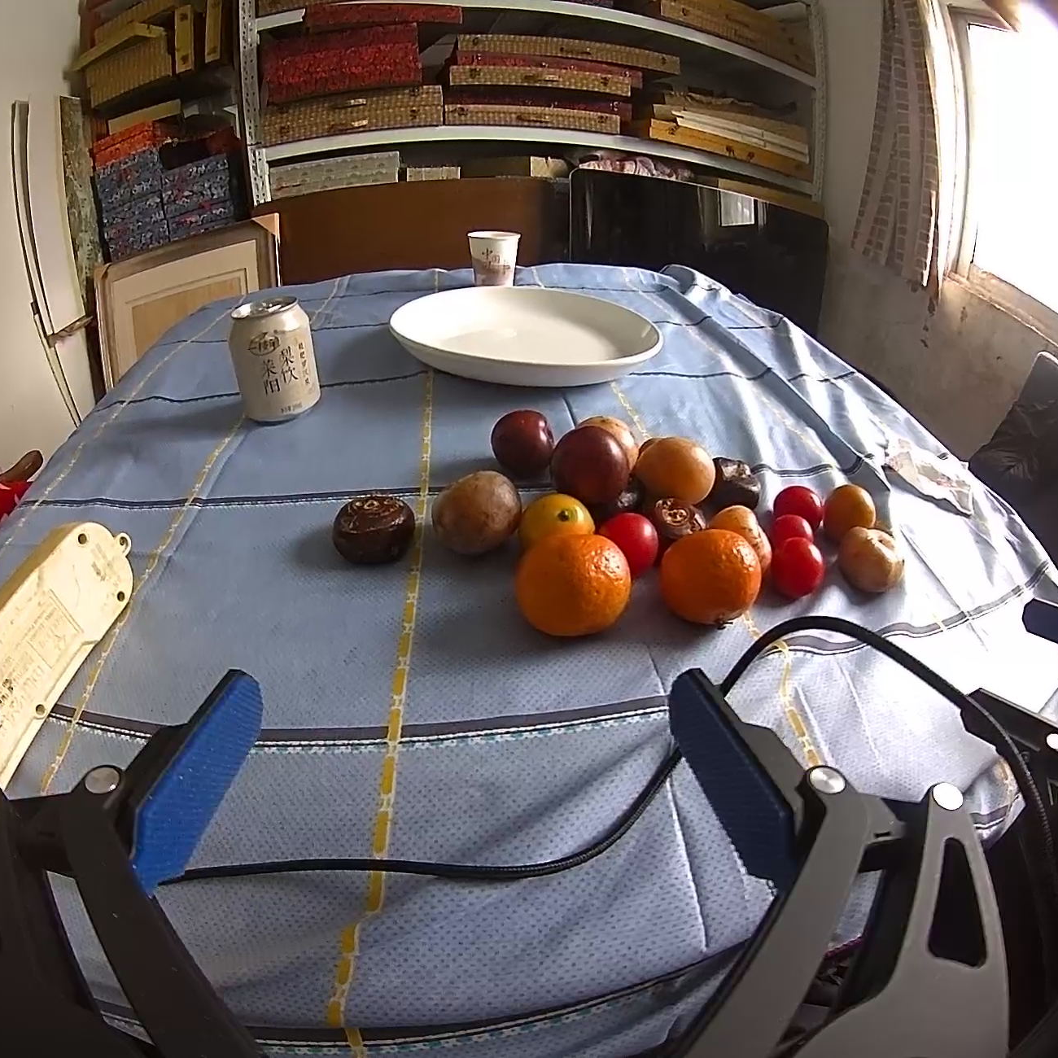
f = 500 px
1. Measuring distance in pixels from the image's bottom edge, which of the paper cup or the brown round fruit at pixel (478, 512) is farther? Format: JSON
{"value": "the paper cup"}
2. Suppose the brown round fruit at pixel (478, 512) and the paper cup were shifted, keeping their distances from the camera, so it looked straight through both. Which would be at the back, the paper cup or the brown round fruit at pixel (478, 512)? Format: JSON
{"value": "the paper cup"}
